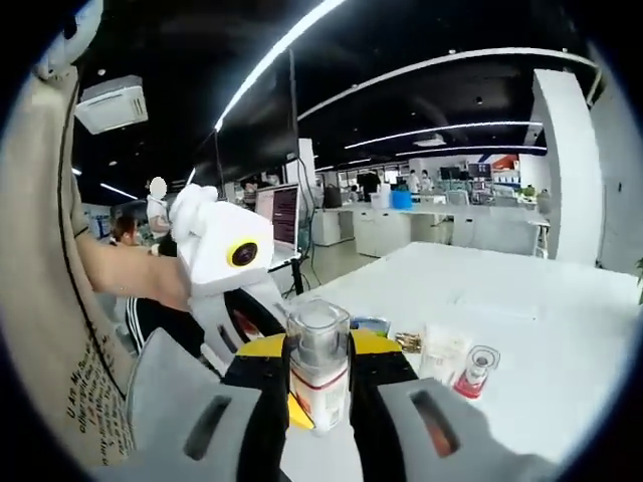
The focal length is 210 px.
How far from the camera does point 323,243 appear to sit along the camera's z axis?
3726 mm

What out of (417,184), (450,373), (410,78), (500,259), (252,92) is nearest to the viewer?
(450,373)

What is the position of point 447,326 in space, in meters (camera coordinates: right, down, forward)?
(0.311, 0.212, 0.416)

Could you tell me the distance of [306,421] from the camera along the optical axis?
3.98 inches

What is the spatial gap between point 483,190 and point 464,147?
143.4cm

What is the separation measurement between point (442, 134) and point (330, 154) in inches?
113.46

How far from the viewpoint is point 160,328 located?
26.6 centimetres

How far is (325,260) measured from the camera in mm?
3131

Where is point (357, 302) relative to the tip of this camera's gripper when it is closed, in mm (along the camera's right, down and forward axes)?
(101, 135, 485)

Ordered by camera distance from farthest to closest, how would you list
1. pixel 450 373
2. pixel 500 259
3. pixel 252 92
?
1. pixel 500 259
2. pixel 252 92
3. pixel 450 373

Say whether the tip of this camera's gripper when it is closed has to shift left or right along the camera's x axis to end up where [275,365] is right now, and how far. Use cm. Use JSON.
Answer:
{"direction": "left", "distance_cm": 2.9}

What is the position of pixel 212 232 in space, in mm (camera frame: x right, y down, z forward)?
(-70, -5, 126)

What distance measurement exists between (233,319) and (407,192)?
9.666 ft

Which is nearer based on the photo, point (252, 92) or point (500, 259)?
point (252, 92)

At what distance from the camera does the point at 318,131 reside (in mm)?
4102

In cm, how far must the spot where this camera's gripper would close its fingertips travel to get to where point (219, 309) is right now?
9.0

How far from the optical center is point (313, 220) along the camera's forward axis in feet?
12.62

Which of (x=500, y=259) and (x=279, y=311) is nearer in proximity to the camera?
(x=279, y=311)

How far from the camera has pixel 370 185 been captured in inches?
155.31

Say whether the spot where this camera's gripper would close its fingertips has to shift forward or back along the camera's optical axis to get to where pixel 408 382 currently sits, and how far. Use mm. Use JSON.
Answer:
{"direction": "back", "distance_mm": 72}

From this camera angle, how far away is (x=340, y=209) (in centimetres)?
341.3

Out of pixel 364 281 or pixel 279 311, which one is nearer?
pixel 279 311

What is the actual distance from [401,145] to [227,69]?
4443 millimetres

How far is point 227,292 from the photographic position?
0.518 ft

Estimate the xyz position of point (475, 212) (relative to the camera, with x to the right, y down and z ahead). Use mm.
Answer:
(1843, -327, 1997)

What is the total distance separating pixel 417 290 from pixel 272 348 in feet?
2.09

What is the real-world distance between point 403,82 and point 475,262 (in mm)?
2837
